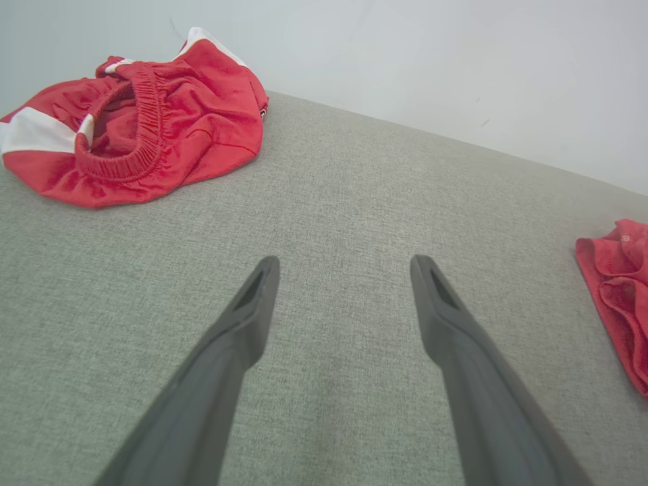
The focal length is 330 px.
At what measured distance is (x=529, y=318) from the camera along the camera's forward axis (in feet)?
0.68

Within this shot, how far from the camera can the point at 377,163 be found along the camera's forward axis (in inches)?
12.38

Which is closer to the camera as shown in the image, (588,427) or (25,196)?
(588,427)

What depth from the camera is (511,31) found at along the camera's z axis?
0.52 m

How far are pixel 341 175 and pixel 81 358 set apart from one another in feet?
0.71

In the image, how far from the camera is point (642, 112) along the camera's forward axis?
55.9 cm

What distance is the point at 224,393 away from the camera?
2.74 inches

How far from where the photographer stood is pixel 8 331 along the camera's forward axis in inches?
6.15

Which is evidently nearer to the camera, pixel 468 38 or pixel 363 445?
pixel 363 445

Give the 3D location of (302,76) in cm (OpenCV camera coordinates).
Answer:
(-3.9, -30.2, 60.1)

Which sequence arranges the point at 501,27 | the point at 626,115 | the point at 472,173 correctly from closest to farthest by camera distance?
the point at 472,173
the point at 501,27
the point at 626,115

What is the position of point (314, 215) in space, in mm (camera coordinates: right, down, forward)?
(-6, -20, 240)

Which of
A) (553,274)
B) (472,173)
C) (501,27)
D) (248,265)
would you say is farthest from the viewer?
(501,27)

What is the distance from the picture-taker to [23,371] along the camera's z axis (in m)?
0.15

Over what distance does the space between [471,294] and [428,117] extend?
49.7cm

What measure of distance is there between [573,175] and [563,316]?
0.33m

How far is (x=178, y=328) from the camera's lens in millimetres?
171

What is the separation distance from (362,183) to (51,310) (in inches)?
8.81

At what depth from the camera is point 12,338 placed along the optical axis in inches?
6.08

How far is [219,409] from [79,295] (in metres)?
0.15

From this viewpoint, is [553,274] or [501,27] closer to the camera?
[553,274]

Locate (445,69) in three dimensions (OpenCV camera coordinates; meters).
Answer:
(0.212, -0.305, 0.565)

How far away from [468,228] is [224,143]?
209mm
